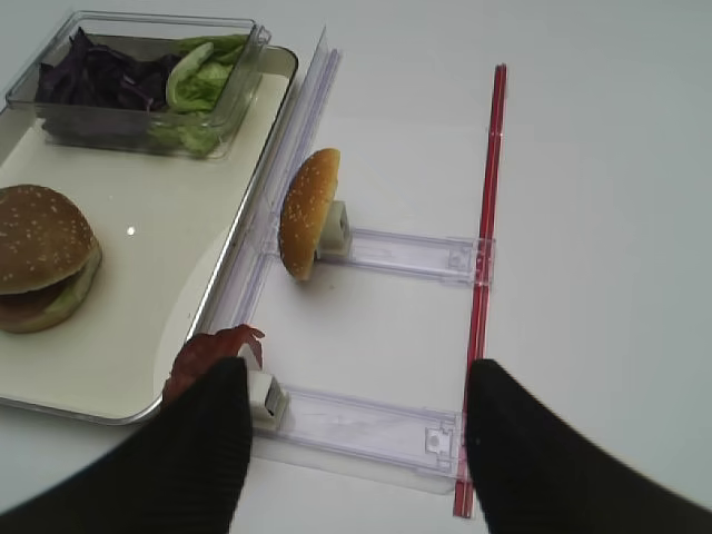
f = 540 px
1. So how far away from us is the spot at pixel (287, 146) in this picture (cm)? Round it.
48 centimetres
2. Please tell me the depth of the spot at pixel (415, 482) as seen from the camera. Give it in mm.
318 millimetres
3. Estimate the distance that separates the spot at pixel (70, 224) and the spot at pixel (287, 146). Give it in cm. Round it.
18 centimetres
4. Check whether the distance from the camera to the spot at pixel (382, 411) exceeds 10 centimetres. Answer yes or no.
Yes
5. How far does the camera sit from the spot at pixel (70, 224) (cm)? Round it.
37 centimetres
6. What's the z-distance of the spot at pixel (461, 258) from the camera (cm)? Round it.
40 centimetres
